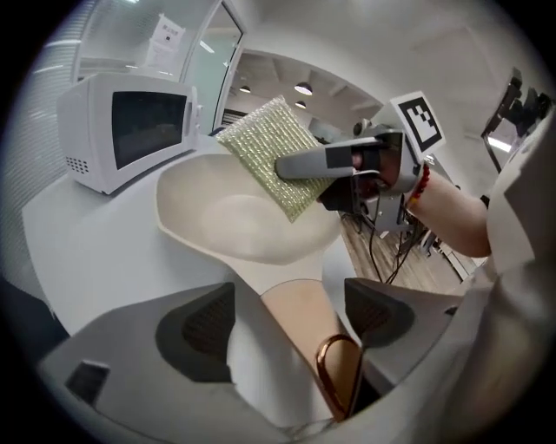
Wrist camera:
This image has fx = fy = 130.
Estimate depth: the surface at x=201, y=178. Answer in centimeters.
roughly 24.7cm
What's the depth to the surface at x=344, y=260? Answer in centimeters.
roughly 28.3cm
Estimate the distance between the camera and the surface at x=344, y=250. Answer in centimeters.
roughly 31.0cm
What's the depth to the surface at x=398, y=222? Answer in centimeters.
roughly 12.9cm
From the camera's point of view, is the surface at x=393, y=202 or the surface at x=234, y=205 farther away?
the surface at x=234, y=205
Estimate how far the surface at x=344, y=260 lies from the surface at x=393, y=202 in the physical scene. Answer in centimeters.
roughly 20.2cm
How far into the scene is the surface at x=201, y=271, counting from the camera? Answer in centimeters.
roughly 16.1cm
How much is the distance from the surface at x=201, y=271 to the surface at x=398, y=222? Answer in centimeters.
roughly 26.7cm
